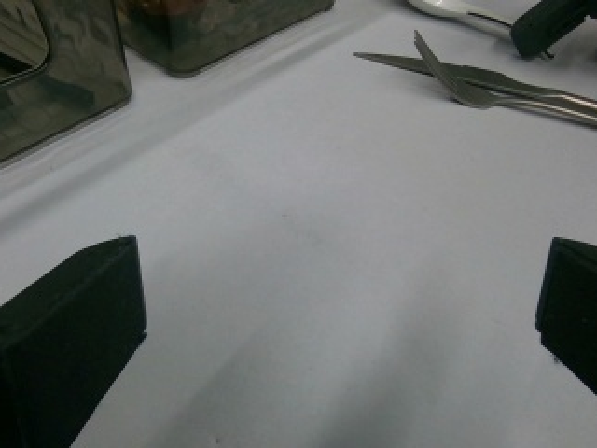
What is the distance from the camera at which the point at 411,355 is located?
0.444ft

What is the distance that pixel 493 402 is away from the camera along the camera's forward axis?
0.421 ft

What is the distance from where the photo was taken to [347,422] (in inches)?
4.71

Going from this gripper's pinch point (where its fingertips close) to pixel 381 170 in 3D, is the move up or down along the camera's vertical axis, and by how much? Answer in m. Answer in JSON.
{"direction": "up", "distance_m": 0.033}

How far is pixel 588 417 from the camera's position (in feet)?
0.422

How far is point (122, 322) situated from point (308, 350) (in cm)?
7.0

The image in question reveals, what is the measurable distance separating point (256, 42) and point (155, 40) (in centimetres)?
6.5

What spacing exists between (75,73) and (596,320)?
191 millimetres

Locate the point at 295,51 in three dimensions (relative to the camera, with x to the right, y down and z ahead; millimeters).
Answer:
(-1, -106, 249)

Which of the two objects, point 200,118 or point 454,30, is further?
point 454,30

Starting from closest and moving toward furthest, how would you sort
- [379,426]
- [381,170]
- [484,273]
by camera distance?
[379,426]
[484,273]
[381,170]

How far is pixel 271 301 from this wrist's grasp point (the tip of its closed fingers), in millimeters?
40

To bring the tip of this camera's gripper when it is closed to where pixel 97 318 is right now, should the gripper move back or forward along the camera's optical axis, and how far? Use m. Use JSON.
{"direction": "back", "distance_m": 0.043}

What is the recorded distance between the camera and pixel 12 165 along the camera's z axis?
6.52 inches

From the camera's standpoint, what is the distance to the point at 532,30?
26.3 cm

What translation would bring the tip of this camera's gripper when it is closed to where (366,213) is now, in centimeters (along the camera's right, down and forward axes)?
(1.8, -1.2, 5.9)

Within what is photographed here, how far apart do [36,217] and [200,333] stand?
0.079 metres

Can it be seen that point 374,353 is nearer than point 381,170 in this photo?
Yes

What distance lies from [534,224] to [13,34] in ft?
0.842

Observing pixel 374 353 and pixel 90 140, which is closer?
pixel 374 353

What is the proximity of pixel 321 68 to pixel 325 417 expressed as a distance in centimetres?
19.3

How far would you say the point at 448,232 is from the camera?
17.2 cm

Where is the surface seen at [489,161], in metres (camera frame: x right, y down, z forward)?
(0.098, -0.032, 0.205)

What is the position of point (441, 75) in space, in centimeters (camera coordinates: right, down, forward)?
(8.3, -8.6, 23.3)

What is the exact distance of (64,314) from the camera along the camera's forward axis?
0.202ft

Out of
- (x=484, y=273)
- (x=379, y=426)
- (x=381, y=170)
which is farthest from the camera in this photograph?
(x=381, y=170)

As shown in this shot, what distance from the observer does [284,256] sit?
0.154 meters
